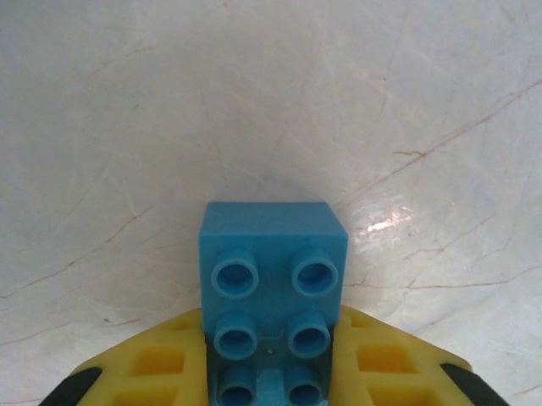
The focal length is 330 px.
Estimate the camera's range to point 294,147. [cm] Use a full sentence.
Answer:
In camera coordinates, point 294,147 has a depth of 8.2 centimeters.
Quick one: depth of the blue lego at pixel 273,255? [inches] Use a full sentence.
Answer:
The depth of the blue lego at pixel 273,255 is 2.8 inches.
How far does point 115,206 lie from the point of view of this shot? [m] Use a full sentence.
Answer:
The z-distance from the camera to point 115,206 is 0.084 meters.
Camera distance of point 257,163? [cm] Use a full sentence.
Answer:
In this image, the depth of point 257,163 is roughly 8.2 centimeters.
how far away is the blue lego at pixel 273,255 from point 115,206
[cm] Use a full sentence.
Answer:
distance from point 115,206 to the blue lego at pixel 273,255 is roughly 4.3 centimeters
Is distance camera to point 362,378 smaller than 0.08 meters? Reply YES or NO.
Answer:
YES
